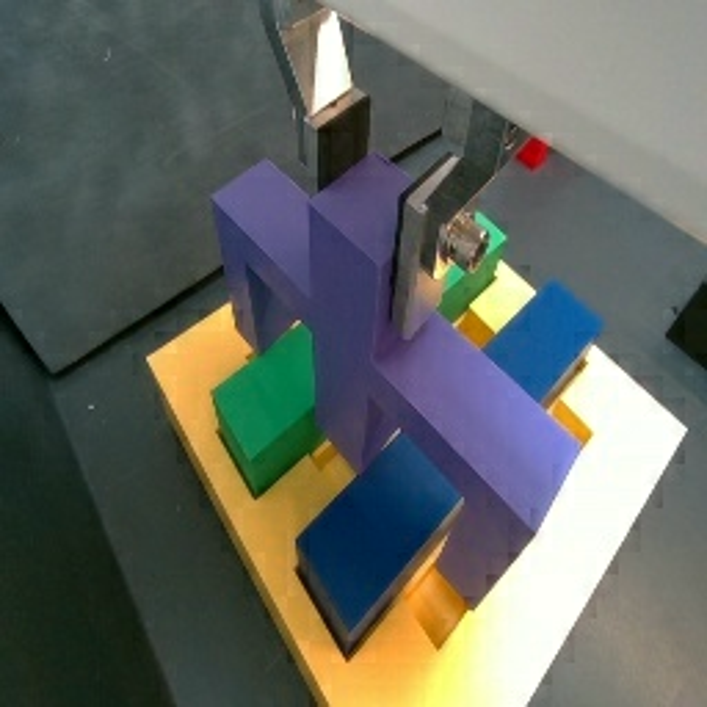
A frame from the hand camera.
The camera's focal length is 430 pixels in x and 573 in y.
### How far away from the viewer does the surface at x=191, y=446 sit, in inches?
I'd estimate 9.3 in.

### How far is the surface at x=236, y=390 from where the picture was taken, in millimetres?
Estimated at 218 mm.

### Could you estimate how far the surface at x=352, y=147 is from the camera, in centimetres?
The surface at x=352, y=147 sits about 13.8 cm away.

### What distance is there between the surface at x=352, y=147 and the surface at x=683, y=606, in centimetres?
28.6 cm or so.

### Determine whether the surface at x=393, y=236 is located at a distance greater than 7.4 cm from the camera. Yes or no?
yes

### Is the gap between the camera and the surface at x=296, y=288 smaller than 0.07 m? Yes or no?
no

